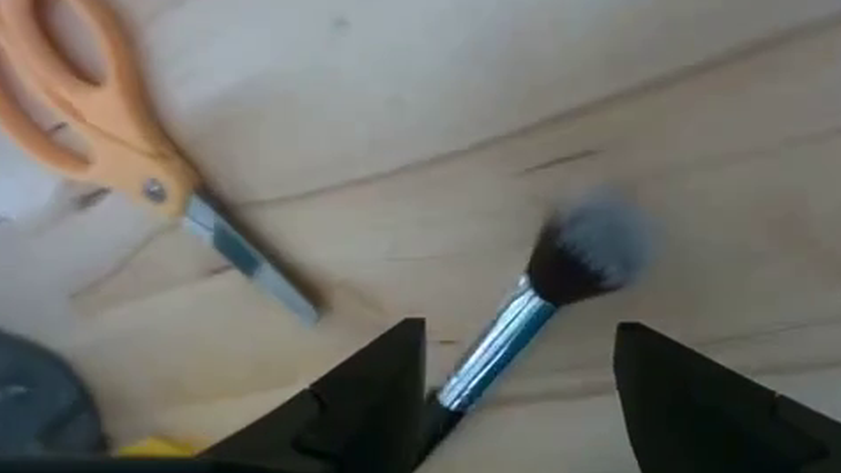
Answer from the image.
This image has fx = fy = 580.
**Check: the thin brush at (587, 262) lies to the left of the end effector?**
No

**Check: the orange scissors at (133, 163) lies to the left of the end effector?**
Yes

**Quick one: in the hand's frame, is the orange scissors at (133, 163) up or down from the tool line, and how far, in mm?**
Move the gripper 22 millimeters up.

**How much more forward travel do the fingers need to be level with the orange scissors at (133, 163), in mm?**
About 58 millimeters along the axis.

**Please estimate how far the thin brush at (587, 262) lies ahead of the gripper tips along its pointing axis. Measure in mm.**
Roughly 14 millimeters.

